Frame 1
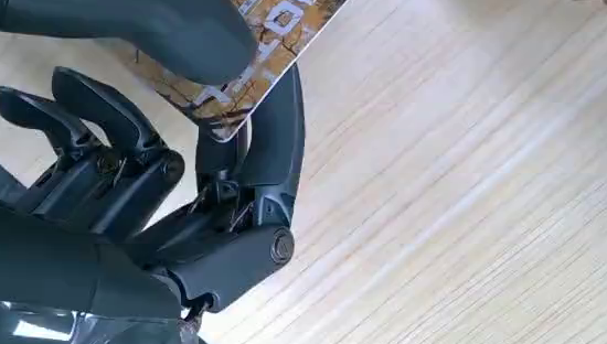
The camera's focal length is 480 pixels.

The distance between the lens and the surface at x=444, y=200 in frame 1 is 217 mm.
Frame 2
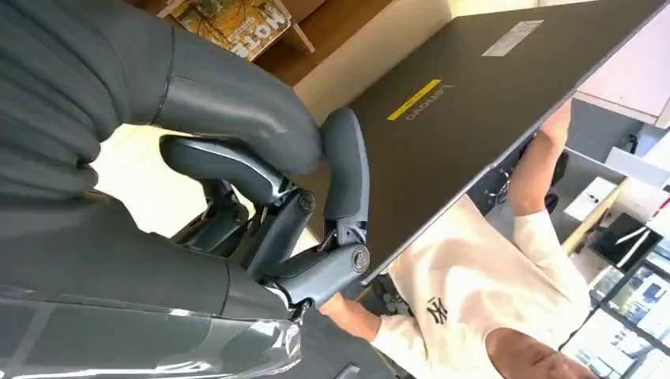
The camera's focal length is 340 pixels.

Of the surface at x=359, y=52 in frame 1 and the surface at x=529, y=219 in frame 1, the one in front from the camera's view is the surface at x=359, y=52 in frame 1.
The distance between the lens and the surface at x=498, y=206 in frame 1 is 222 mm.
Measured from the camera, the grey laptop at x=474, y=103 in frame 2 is 307 mm away.
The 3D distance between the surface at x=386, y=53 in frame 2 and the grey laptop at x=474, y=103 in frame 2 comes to 184 mm.
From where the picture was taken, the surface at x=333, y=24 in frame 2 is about 260 mm away.
